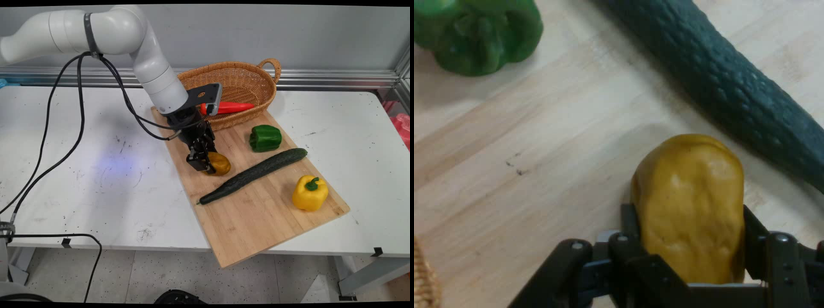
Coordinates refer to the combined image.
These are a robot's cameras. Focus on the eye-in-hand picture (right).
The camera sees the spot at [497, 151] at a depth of 22.6 centimeters.
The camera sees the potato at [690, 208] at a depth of 16.1 centimeters.
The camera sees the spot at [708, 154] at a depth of 16.5 centimeters.
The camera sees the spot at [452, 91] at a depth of 23.2 centimeters.
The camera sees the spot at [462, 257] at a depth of 21.4 centimeters.
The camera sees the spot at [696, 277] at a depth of 15.6 centimeters.
